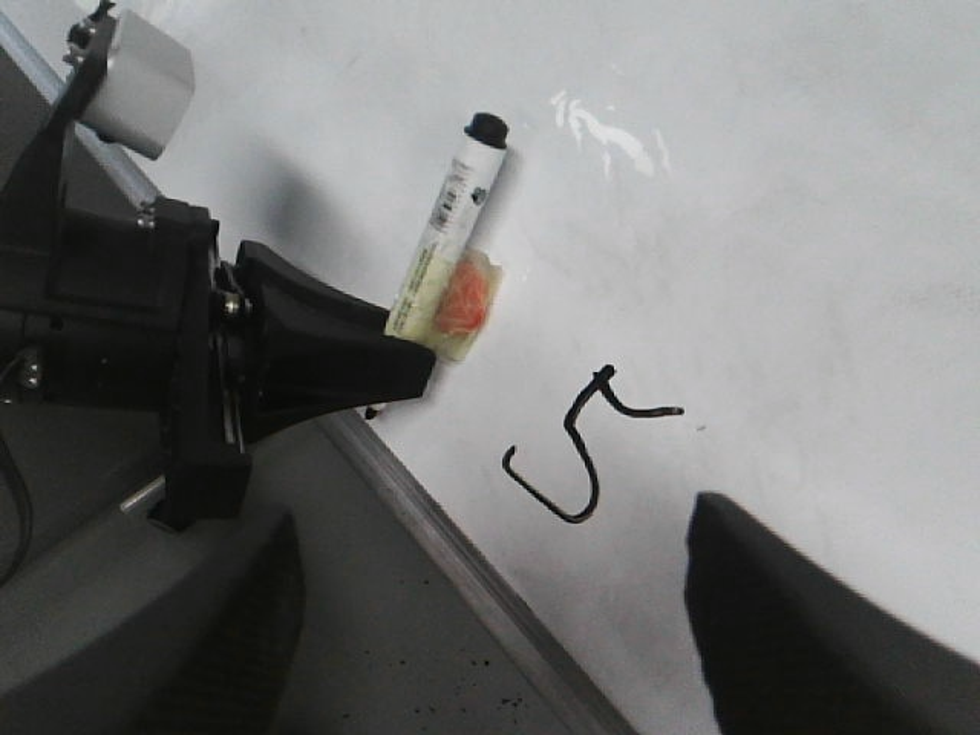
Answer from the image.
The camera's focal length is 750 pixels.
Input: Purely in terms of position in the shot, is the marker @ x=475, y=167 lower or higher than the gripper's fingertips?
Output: higher
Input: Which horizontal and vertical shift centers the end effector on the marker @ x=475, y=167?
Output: left: 0.5 centimetres, then up: 3.9 centimetres
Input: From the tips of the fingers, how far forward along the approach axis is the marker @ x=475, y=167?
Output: 16.6 centimetres
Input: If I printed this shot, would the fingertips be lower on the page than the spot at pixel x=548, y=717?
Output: no
